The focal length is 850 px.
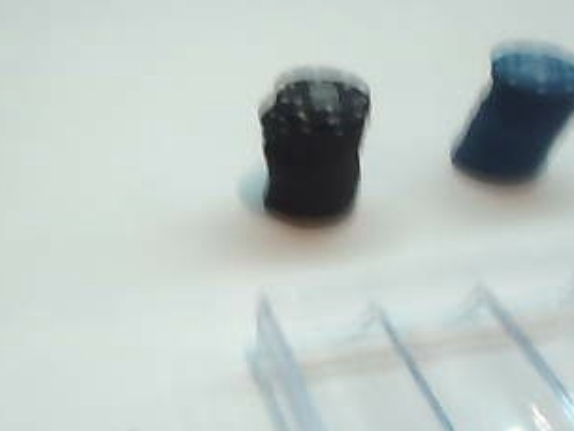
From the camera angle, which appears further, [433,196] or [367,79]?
[367,79]

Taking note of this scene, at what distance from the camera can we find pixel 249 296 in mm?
316

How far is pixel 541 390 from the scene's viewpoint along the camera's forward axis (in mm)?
291

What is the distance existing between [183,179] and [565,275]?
160mm

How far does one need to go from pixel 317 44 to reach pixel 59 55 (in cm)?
14.8

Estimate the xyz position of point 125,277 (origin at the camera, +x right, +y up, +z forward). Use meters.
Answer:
(-0.061, -0.023, 0.319)

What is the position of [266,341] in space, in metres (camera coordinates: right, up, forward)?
(-0.007, -0.043, 0.298)

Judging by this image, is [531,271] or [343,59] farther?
[343,59]

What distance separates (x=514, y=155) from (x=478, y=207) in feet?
0.09

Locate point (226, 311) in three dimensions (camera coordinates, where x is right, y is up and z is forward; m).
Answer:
(-0.022, -0.034, 0.308)

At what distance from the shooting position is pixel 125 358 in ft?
0.94

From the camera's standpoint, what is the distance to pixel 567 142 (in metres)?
0.42

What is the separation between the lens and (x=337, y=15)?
53.1cm

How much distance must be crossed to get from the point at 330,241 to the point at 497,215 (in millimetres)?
76

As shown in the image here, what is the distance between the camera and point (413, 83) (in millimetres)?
463

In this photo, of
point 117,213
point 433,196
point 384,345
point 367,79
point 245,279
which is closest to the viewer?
point 384,345

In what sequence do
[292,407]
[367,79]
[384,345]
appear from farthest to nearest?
[367,79] > [384,345] > [292,407]

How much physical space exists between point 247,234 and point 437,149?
0.12 m

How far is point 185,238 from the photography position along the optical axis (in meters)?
0.34

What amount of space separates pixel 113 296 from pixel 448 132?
195 mm

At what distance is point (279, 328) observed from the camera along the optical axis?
0.30m

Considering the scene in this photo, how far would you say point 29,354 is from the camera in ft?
0.93

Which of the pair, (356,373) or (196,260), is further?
(196,260)
